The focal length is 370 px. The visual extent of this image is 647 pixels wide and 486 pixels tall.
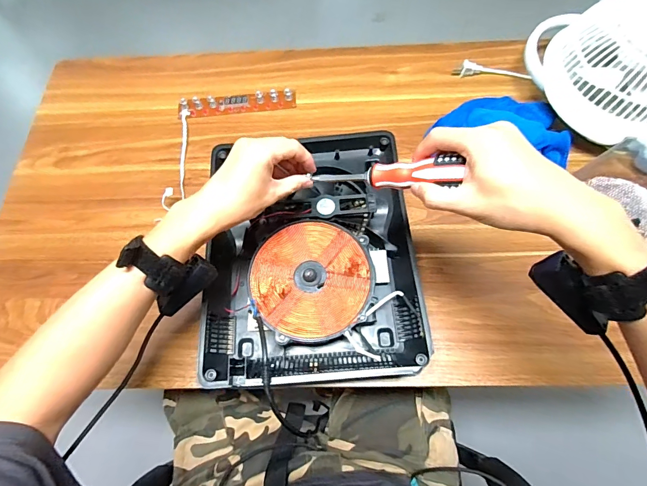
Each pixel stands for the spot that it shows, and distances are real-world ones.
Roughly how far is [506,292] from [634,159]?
0.307 meters

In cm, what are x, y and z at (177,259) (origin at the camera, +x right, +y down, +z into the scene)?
(-14.3, 1.6, 36.4)

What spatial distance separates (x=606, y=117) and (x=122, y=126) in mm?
776

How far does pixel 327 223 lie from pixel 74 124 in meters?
0.489

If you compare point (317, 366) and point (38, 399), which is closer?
point (38, 399)

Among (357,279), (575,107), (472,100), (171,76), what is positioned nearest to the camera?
(357,279)

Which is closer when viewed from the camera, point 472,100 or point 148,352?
point 148,352

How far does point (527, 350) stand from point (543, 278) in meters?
0.196

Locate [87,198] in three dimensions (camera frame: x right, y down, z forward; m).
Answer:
(-0.387, -0.073, 0.606)

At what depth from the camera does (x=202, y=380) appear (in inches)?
16.84

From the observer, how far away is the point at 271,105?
0.654 m

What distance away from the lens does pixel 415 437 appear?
0.597 meters

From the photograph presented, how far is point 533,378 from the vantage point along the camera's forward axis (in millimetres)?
469

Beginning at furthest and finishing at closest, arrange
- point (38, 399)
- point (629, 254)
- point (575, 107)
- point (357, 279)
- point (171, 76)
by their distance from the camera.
point (171, 76) > point (575, 107) > point (357, 279) > point (38, 399) > point (629, 254)

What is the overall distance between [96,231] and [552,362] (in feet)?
2.222

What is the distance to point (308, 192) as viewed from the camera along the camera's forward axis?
0.557m

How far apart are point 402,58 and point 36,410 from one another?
28.45 inches

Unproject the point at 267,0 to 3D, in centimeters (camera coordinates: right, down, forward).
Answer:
(-32.5, -139.0, 213.5)

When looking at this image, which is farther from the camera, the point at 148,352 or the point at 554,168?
the point at 148,352

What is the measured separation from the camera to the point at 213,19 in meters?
2.237

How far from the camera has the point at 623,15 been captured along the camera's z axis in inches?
20.74

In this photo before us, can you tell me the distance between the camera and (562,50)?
58.2 cm

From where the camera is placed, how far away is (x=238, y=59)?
2.370ft
